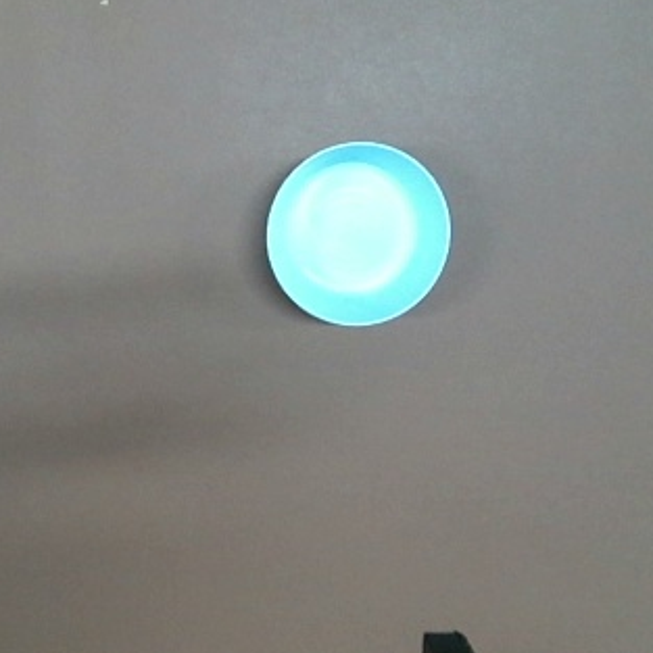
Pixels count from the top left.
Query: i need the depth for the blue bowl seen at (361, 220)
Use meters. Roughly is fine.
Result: Around 0.56 meters
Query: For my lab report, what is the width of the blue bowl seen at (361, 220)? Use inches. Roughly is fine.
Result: Around 5 inches
